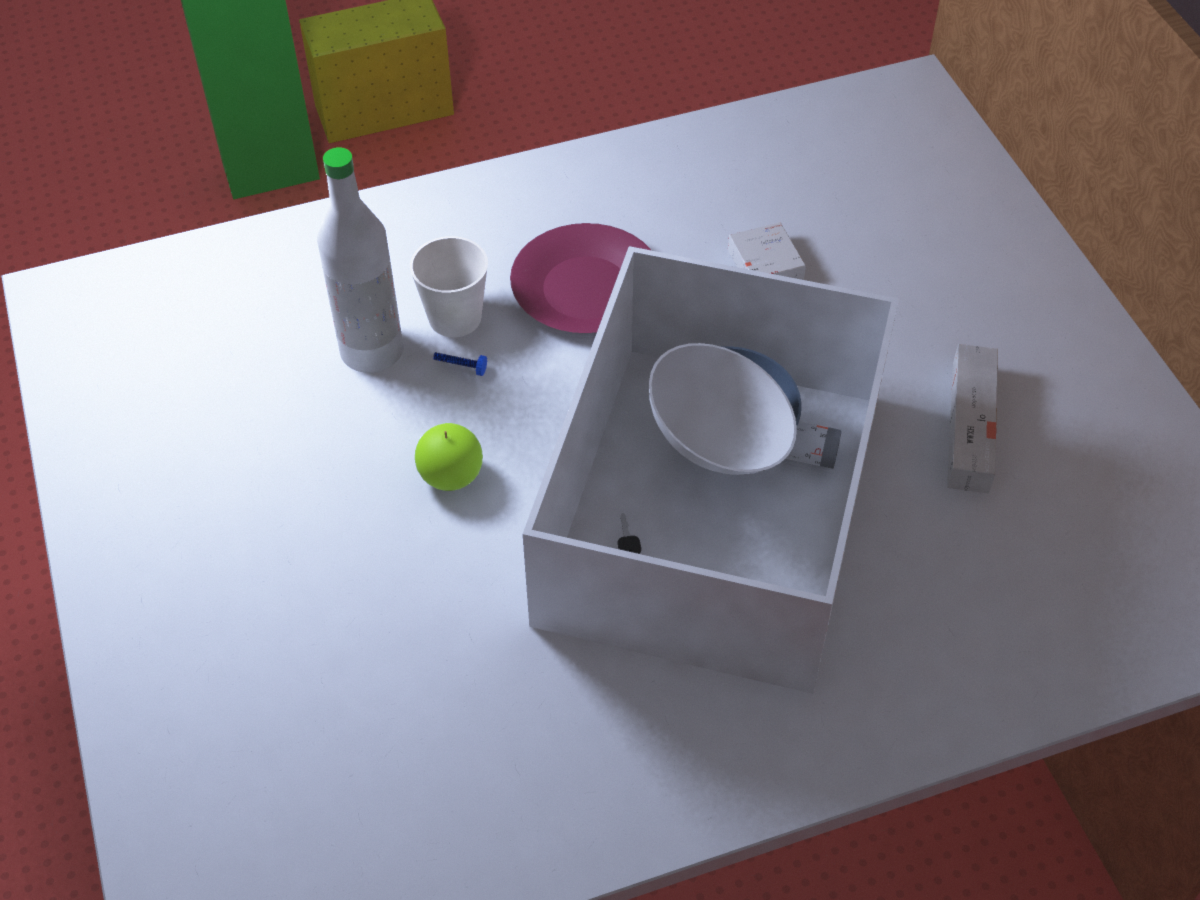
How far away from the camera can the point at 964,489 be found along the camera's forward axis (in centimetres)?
175.6

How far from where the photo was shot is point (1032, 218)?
2018 millimetres

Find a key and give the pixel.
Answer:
(628,539)

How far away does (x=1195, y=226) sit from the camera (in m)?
1.741

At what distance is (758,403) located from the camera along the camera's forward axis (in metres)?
1.725

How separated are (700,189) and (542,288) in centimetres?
26.9

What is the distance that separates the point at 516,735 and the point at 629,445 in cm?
38.0

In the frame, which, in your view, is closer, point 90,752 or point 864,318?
point 90,752

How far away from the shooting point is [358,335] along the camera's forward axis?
181.4 cm

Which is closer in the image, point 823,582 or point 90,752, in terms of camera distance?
point 90,752

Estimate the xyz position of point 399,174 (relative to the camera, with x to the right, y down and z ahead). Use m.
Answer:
(-0.421, -0.578, 3.328)

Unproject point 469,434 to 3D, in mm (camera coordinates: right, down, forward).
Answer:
(-143, -17, 1732)

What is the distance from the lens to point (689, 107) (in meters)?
3.454

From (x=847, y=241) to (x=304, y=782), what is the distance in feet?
3.121

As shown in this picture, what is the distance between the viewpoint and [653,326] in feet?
6.018

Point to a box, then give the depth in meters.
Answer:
[766,251], 1.945 meters

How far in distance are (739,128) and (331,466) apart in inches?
29.44

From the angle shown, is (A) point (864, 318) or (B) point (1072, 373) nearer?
(A) point (864, 318)

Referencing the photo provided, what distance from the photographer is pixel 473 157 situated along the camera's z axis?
11.019 ft
